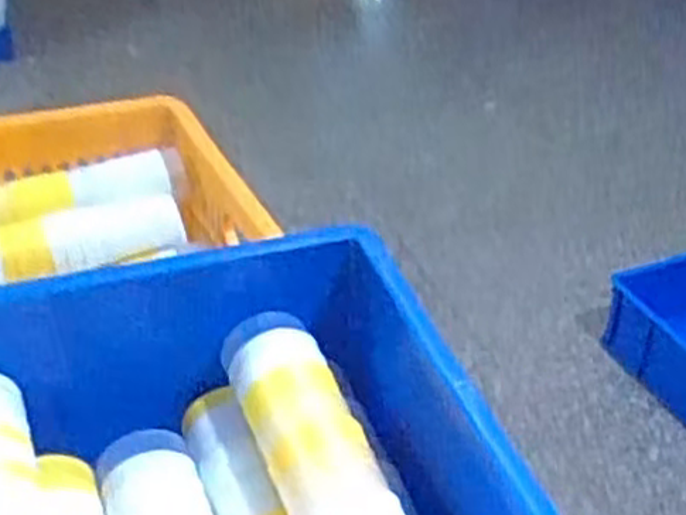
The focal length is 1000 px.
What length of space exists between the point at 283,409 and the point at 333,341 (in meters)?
0.080

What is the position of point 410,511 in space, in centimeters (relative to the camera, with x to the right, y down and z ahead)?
(4.2, 15.6, 60.5)

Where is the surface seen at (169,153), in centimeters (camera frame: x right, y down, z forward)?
(-18.2, -10.9, 109.9)

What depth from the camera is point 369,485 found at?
22.62 inches

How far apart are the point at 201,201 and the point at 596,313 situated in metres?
1.136

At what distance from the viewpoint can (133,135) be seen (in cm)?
107.5

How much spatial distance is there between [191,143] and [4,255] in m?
0.224

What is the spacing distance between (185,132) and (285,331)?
47.4 cm

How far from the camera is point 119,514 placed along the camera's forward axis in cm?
62.0

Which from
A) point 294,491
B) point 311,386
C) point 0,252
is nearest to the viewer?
point 294,491

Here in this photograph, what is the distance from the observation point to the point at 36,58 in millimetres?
2446

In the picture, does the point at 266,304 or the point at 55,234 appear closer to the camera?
the point at 266,304

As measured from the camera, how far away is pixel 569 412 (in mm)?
1751

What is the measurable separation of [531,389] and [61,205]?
40.58 inches

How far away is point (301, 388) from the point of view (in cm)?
63.7

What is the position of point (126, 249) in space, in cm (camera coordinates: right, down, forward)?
(-21.3, -0.6, 102.7)

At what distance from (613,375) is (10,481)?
1.408 meters

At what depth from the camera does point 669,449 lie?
5.488 feet

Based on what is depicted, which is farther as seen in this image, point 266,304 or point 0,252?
point 0,252

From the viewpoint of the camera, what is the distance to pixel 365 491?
22.48 inches

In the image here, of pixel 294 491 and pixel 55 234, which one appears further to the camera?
pixel 55 234

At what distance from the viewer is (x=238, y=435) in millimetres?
653

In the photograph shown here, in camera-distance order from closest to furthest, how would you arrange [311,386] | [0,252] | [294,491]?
[294,491] → [311,386] → [0,252]
